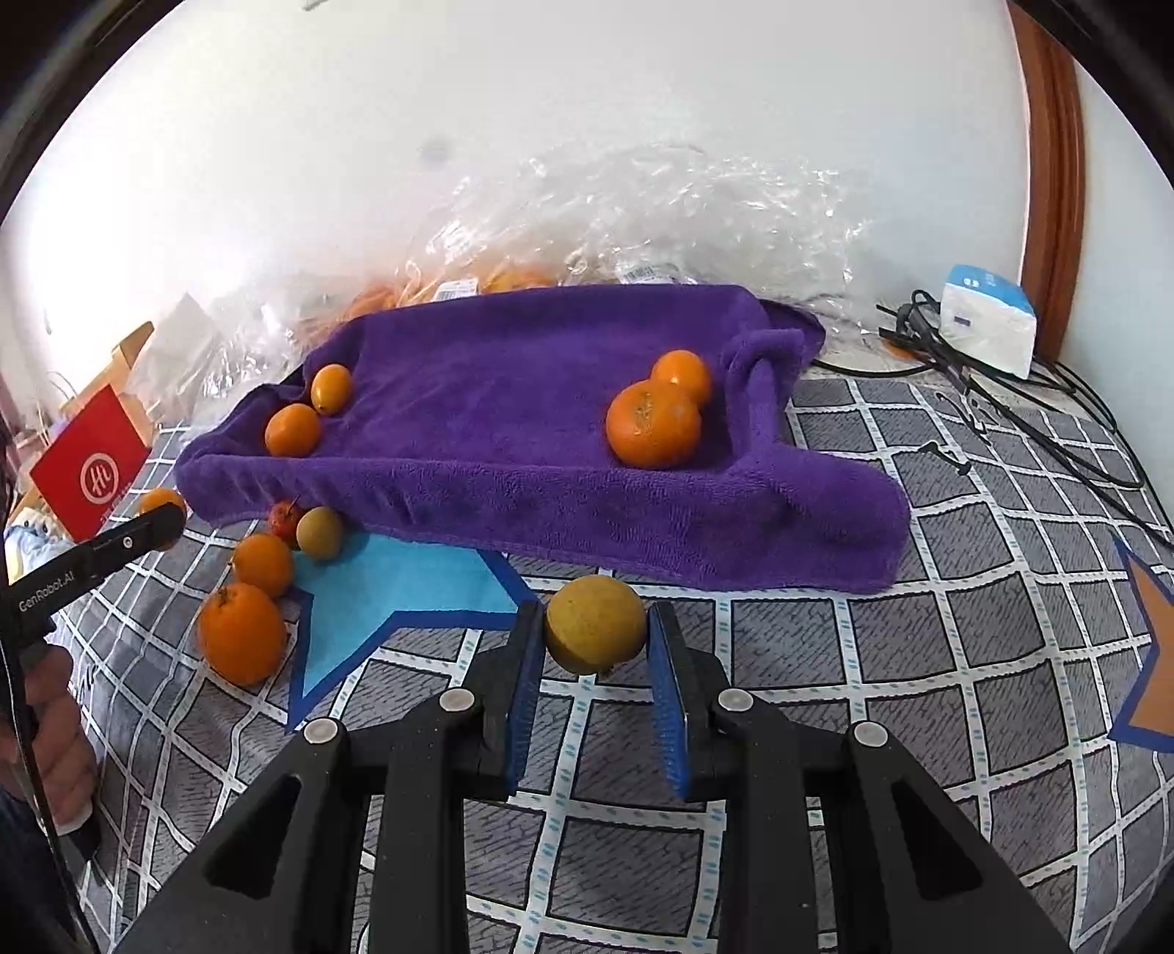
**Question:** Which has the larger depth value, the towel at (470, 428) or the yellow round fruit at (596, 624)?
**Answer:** the towel

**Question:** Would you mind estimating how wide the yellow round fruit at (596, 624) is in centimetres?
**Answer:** approx. 2.5 cm

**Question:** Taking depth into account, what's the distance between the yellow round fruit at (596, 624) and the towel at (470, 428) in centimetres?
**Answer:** approx. 16.4 cm

